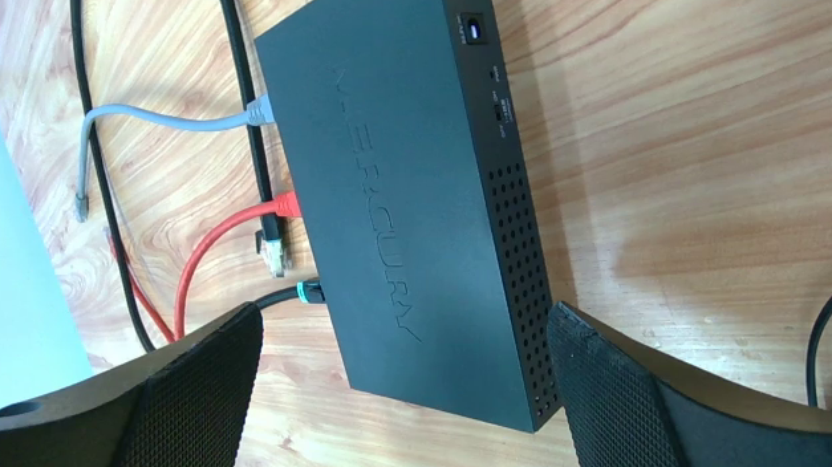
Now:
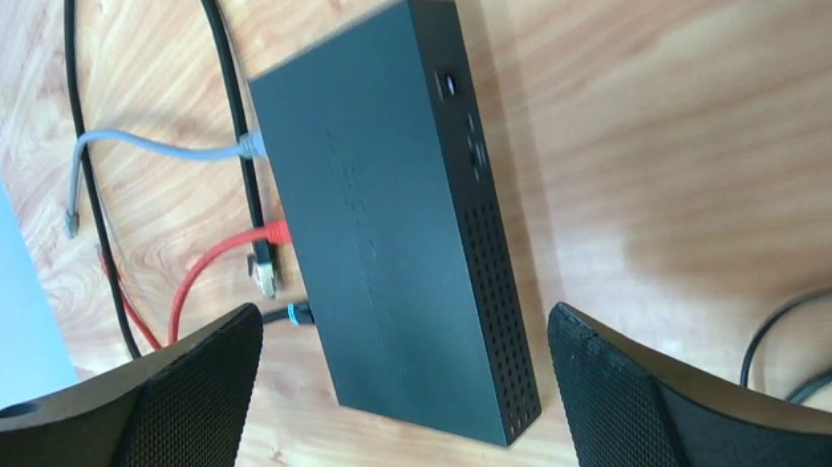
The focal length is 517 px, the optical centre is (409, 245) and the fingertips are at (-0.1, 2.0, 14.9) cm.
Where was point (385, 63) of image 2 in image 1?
[402, 5]
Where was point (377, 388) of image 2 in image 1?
[391, 370]
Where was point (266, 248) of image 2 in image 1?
[274, 224]
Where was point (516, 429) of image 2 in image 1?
[543, 413]
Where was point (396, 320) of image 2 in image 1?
[412, 295]
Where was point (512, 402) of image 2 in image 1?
[539, 383]
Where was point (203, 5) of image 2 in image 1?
out of view
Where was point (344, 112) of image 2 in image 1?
[356, 65]
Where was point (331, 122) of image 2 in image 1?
[343, 78]
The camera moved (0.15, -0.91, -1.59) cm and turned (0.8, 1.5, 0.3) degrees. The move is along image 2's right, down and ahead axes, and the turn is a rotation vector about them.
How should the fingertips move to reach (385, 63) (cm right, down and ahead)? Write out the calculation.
In image 1: (402, 5)
Lens distortion: small
Without the rotation = (402, 5) rotated by (-0.8, -1.5, -0.3) degrees = (387, 14)
Shift in y = 14 - 63 = -49 px
Pixels from centre = 14 - 245 = -231 px
Depth = (focal length * move down - pixels from centre * move ahead) / shift = (517 * (-0.91) - (-231) * (-1.59)) / (-49) = (-470.47 - 367.29) / (-49) = -837.76 / (-49) = 17.1 cm
Right of the camera = (x - centre x) * depth / focal length = (385 - 409) * 17.1 / 517 = -0.8 cm
Down from the camera = (y - centre y) * depth / focal length = (63 - 245) * 17.1 / 517 = -6.0 cm
From the fingertips = (right, down, depth) - fingertips = (-0.8, -6.0, 17.1) - (-0.1, 2.0, 14.9) = (-0.7, -8.0, 2.2) cm
Between the fingers? no
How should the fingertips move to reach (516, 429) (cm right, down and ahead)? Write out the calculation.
In image 1: (543, 413)
Lens distortion: small
Without the rotation = (543, 413) rotated by (-0.8, -1.5, -0.3) degrees = (530, 419)
Shift in x = 530 - 516 = 14 px
Pixels from centre = 530 - 409 = 121 px
Depth = (focal length * move right - pixels from centre * move ahead) / shift = (517 * 0.15 - 121 * (-1.59)) / 14 = (77.55 - (-192.39)) / 14 = 269.94 / 14 = 19.3 cm
Right of the camera = (x - centre x) * depth / focal length = (516 - 409) * 19.3 / 517 = 4.0 cm
Down from the camera = (y - centre y) * depth / focal length = (429 - 245) * 19.3 / 517 = 6.9 cm
From the fingertips = (right, down, depth) - fingertips = (4.0, 6.9, 19.3) - (-0.1, 2.0, 14.9) = (4.1, 4.9, 4.4) cm
Between the fingers? no
